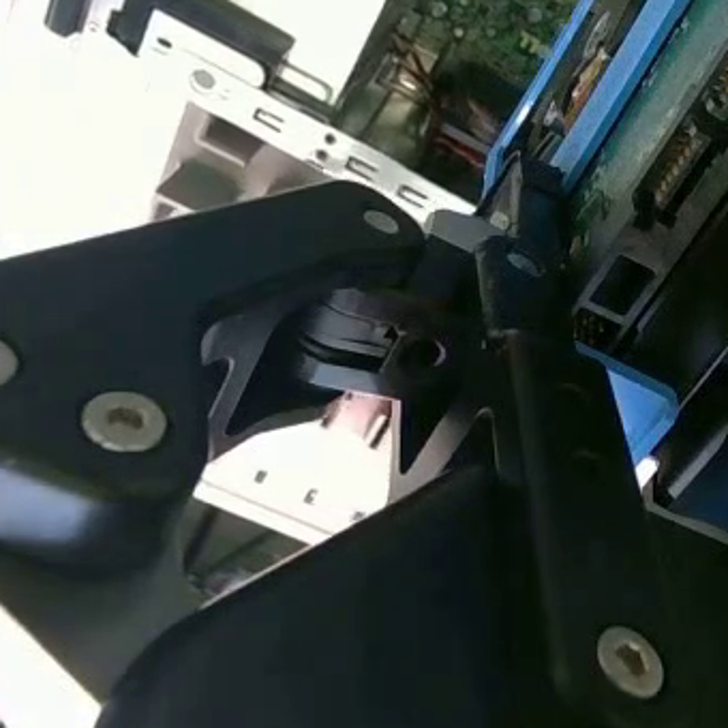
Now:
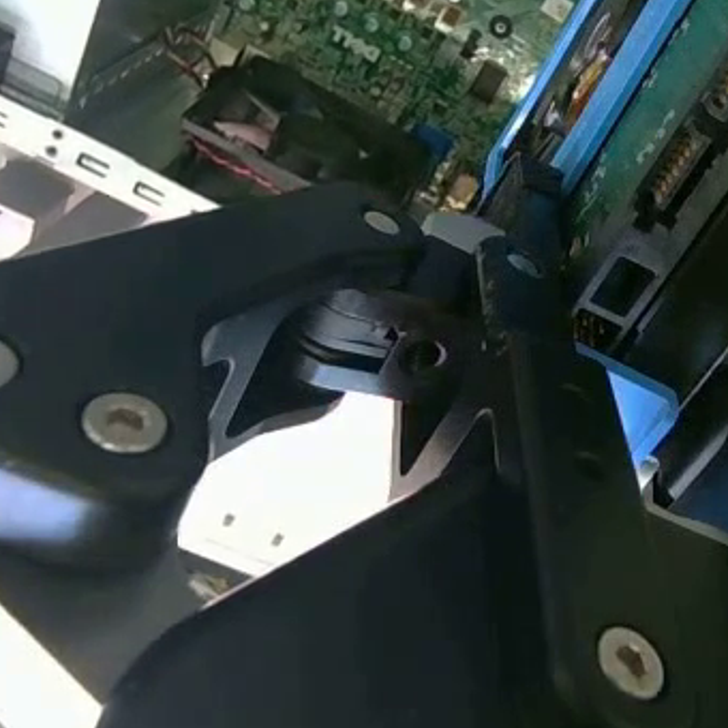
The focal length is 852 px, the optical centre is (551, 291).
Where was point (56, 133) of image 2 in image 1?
[328, 138]
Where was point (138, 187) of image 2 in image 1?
[401, 190]
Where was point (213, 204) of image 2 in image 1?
[471, 206]
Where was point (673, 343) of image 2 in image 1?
moved
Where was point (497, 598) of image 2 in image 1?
on the gripper
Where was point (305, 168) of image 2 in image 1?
hidden
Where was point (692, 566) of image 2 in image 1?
on the gripper
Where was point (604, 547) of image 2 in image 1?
on the gripper
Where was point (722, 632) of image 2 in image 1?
on the gripper
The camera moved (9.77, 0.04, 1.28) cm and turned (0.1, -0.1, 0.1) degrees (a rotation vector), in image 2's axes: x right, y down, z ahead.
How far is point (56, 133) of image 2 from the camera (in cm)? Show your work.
In image 1: (328, 138)
Lens distortion: small
Without the rotation = (328, 138) rotated by (-0.1, 0.1, -0.1) degrees = (329, 140)
Parallax in x = 329 - 56 = 273 px
Pixels from centre = 329 - 551 = -222 px
Depth = (focal length * move right - pixels from centre * move ahead) / parallax = (852 * 9.77 - (-222) * 1.28) / 273 = (8324.04 - (-284.16)) / 273 = 8608.2 / 273 = 31.5 cm
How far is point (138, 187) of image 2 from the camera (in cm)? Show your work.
In image 1: (401, 190)
Lens distortion: small
Without the rotation = (401, 190) rotated by (-0.1, 0.1, -0.1) degrees = (402, 192)
Parallax in x = 402 - 138 = 264 px
Pixels from centre = 402 - 551 = -149 px
Depth = (focal length * move right - pixels from centre * move ahead) / parallax = (852 * 9.77 - (-149) * 1.28) / 264 = (8324.04 - (-190.72)) / 264 = 8514.76 / 264 = 32.3 cm
